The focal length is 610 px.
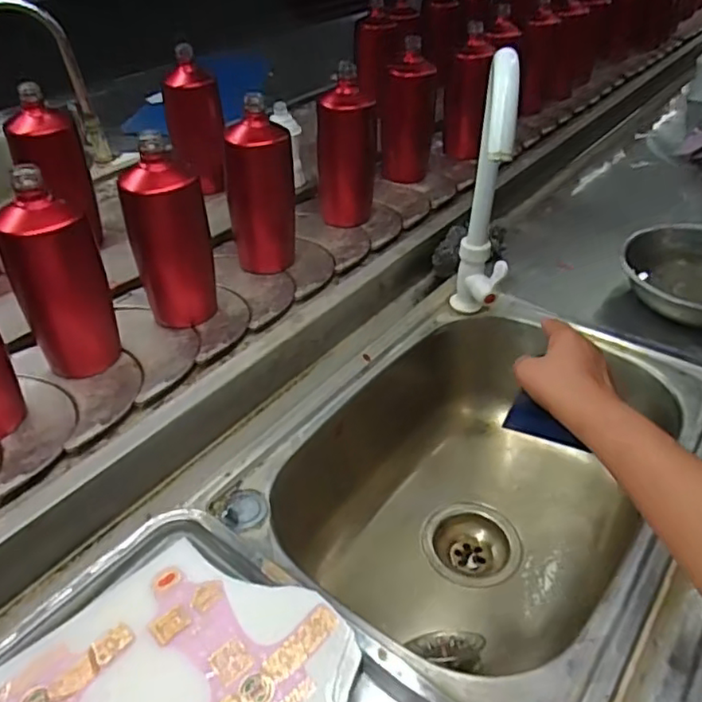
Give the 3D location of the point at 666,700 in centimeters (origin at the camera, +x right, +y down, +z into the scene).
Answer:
(20.5, 22.6, 39.5)

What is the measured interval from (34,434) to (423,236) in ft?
1.747

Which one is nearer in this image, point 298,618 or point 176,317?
point 298,618

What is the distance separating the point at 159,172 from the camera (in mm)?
611

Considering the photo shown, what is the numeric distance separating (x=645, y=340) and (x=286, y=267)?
44.3cm

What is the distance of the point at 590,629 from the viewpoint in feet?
1.448

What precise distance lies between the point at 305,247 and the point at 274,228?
0.263 ft

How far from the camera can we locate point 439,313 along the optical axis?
0.756 m

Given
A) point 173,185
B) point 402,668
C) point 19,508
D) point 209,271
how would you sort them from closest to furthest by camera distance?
point 402,668 < point 19,508 < point 173,185 < point 209,271

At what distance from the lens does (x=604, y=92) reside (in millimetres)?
1404

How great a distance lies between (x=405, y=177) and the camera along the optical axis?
1.011 m

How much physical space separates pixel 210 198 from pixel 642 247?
0.628 metres

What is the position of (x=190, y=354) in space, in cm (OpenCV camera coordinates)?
(-17.3, 0.4, 65.7)

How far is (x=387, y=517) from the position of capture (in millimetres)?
743

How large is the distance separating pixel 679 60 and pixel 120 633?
1689 mm

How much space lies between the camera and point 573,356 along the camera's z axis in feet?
1.624

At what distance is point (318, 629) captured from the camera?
0.423 m

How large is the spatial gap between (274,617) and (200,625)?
5.3 centimetres

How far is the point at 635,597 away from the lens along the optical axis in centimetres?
44.9

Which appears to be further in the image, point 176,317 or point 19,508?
point 176,317

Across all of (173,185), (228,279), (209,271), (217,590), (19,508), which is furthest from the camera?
(228,279)

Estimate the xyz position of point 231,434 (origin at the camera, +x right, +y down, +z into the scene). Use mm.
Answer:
(-127, 88, 647)
